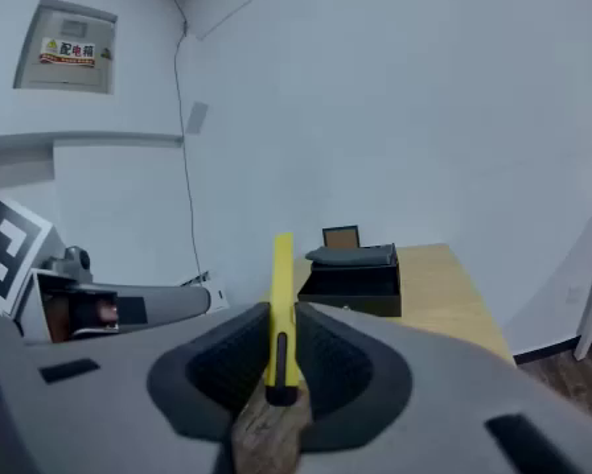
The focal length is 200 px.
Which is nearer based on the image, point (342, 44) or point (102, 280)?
point (342, 44)

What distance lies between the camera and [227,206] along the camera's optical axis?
105.4cm

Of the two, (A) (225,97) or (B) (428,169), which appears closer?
(B) (428,169)

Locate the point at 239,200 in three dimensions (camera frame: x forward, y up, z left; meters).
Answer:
(1.007, 0.191, 0.295)

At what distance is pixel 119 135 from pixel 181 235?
0.600 meters

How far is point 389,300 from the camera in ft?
1.296

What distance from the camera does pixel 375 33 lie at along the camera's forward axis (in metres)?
0.512

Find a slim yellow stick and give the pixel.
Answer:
(280, 309)

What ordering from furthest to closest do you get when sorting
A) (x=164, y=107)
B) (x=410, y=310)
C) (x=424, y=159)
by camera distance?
(x=164, y=107) > (x=424, y=159) > (x=410, y=310)

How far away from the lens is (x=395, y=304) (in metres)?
0.392

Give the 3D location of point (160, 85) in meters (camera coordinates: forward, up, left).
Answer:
(0.753, 0.811, 0.738)

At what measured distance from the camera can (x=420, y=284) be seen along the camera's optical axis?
492 mm

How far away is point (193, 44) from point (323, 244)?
54.46 inches

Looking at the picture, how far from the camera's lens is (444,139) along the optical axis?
561mm

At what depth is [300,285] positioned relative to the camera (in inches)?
25.47

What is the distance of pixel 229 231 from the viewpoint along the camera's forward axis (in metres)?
1.100

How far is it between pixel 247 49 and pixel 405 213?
3.546ft

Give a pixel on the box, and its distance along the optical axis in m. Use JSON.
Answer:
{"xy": [356, 279], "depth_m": 0.552}

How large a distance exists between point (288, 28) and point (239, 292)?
1459mm
